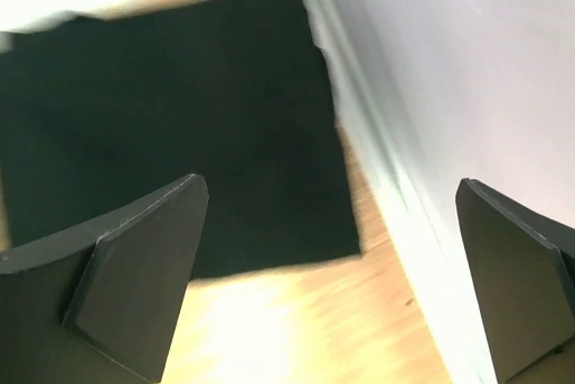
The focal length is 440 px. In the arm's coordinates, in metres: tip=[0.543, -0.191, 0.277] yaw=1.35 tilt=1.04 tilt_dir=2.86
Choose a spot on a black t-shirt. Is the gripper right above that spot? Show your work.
Black t-shirt: at (167, 123)
Where the gripper would land: (303, 199)
Error right in the image ≈ -0.113 m
Error up in the image ≈ 0.060 m
Image right, in the arm's axes = (cos(yaw), sin(yaw)) = (cos(1.35), sin(1.35)) = (0.219, 0.976)
Image up, in the arm's axes = (-sin(yaw), cos(yaw)) = (-0.976, 0.219)
Move = error right × image right + error up × image up = -0.113 × (0.219, 0.976) + 0.060 × (-0.976, 0.219) = (-0.083, -0.097) m
Target = tip + move = (0.543, -0.191) + (-0.083, -0.097) = (0.460, -0.288) m
Length of the move = √((-0.083)² + (-0.097)²) = 0.128 m
Lined up (within 0.02 m)? 0.128 ≥ 0.02, so no
